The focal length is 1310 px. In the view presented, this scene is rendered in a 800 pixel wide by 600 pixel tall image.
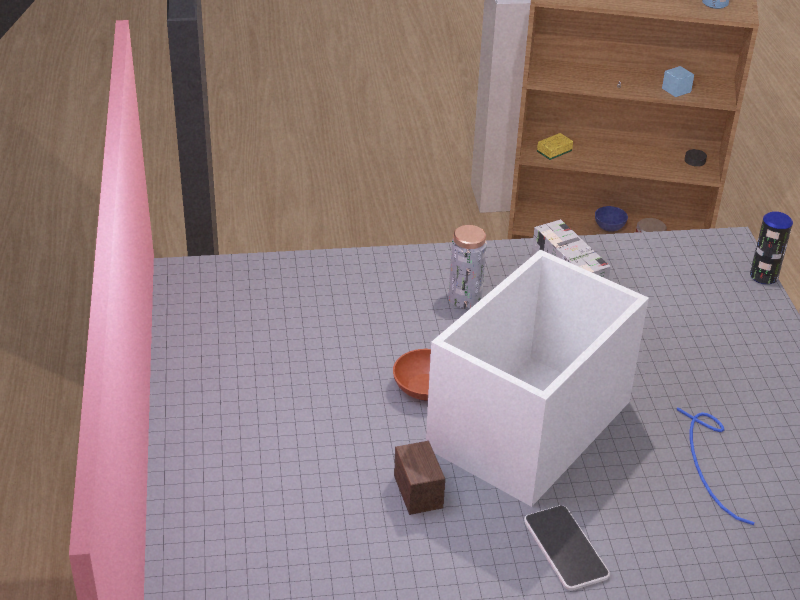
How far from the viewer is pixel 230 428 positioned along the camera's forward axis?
6.876 feet

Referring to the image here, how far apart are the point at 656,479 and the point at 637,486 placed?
0.04 metres

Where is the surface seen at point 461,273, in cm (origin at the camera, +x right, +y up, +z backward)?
(10.8, 4.7, -230.0)

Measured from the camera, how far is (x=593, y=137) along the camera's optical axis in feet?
12.18

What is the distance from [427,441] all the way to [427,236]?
7.244 feet

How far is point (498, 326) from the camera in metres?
2.08

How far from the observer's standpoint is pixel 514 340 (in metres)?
2.16

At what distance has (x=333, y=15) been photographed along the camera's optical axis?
5.37m

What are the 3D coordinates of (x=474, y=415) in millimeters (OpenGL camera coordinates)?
(112, -173, -1959)

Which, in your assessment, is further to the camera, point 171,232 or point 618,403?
point 171,232

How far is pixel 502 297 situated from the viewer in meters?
2.05

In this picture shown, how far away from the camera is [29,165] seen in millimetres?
4418

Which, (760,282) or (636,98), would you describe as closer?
(760,282)

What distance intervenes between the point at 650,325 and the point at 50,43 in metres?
3.47

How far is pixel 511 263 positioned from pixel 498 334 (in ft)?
1.29

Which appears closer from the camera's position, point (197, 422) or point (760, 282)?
point (197, 422)

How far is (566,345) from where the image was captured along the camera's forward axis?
2.18 meters

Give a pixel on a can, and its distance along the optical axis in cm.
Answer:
[771,247], 238.1 cm
